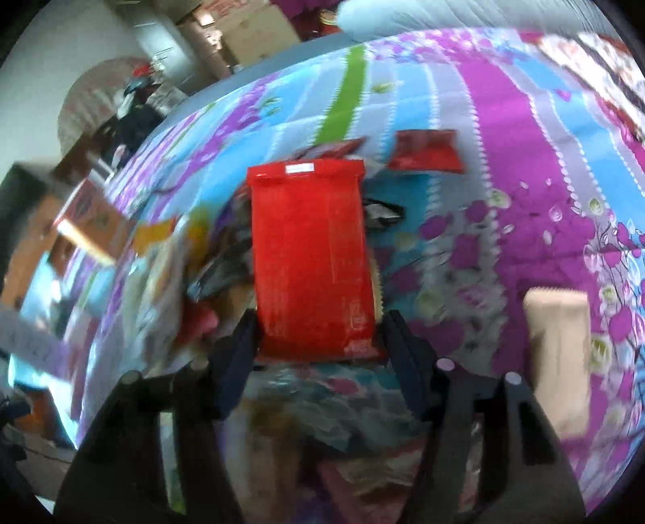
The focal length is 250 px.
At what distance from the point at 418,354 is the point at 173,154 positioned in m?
0.598

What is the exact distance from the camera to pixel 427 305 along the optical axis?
0.406 ft

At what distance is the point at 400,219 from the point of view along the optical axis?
0.158m

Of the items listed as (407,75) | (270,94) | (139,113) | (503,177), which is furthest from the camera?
(139,113)

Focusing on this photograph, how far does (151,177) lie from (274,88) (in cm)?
34.6

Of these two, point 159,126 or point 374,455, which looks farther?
point 159,126

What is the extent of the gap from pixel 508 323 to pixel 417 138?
158mm

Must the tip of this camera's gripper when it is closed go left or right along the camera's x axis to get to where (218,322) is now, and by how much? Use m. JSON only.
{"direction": "left", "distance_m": 0.064}

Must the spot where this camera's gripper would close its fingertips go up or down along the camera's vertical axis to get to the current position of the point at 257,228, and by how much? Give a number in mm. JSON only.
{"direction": "up", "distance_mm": 51}

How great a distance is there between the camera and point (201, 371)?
6.9 centimetres

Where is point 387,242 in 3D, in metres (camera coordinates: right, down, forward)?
(0.044, -0.009, 0.154)

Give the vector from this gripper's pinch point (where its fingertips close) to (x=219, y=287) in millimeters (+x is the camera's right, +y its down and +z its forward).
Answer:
(-64, -17, 19)

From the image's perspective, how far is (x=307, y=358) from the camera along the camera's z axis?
0.111m

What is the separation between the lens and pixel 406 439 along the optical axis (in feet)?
0.287

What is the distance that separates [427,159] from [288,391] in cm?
18.0

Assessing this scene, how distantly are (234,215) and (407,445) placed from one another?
18.9 cm

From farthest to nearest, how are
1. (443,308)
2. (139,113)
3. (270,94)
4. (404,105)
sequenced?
(139,113) → (270,94) → (404,105) → (443,308)

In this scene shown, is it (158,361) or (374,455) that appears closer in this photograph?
(374,455)

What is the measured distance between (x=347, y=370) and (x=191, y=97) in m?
1.486

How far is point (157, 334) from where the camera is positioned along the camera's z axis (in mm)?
131

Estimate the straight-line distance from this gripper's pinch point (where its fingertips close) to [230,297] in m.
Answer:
0.060

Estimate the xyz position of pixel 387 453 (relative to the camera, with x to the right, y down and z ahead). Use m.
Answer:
(0.033, 0.095, 0.088)

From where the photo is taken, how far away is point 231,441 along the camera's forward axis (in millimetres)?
109

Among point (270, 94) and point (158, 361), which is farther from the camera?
point (270, 94)

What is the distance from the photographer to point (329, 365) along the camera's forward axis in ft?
0.377

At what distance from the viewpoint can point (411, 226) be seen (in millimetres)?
153

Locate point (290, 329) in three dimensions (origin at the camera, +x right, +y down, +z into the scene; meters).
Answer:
(-0.013, 0.034, 0.113)
